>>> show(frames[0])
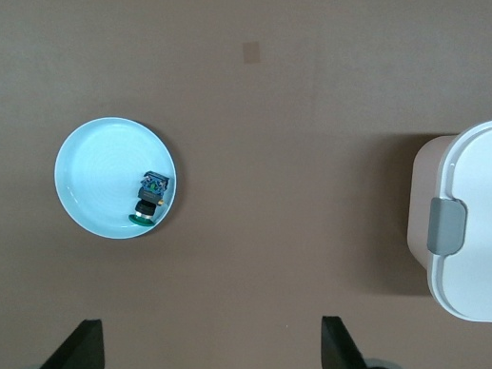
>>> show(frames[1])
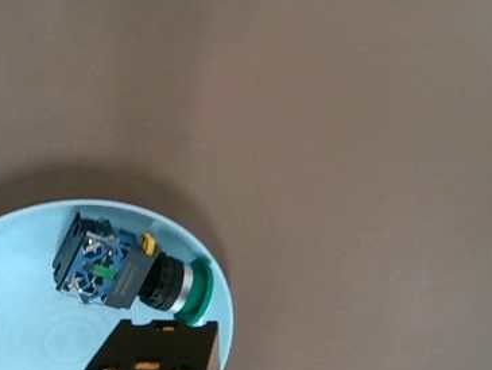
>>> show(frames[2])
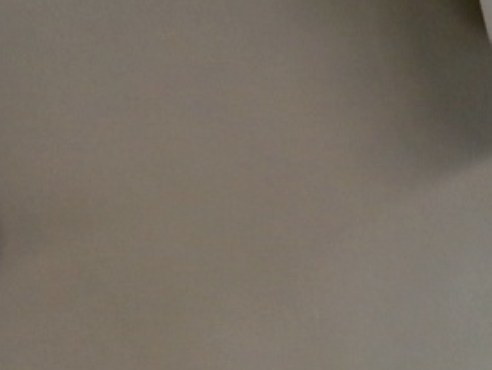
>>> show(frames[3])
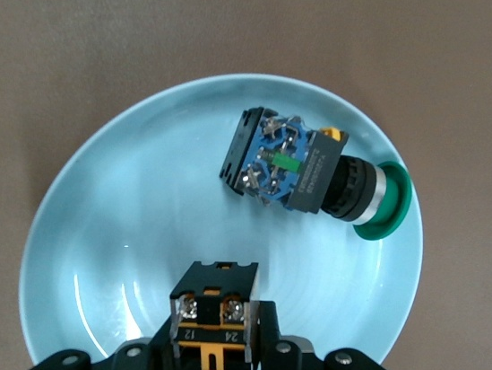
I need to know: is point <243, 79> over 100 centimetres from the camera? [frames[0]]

no

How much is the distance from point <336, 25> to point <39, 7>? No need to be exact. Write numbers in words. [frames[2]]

nineteen centimetres

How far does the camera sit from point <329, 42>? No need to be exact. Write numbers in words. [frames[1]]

twenty-nine centimetres

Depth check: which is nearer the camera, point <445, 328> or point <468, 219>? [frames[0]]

point <468, 219>

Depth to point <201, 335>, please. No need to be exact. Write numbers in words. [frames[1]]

fourteen centimetres

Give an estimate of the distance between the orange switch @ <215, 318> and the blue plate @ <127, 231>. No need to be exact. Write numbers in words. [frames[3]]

six centimetres

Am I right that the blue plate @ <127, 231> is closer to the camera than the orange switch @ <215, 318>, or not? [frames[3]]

no

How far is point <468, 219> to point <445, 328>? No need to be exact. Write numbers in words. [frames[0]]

twenty-eight centimetres

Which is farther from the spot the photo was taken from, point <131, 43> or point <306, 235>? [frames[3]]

point <306, 235>

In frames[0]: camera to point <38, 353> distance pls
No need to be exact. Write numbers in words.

sixty-two centimetres

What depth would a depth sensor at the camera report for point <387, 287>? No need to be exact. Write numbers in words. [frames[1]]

thirty-eight centimetres

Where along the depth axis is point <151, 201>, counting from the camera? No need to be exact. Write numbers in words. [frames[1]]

twenty-eight centimetres

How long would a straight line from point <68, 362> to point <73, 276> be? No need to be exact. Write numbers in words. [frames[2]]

eight centimetres

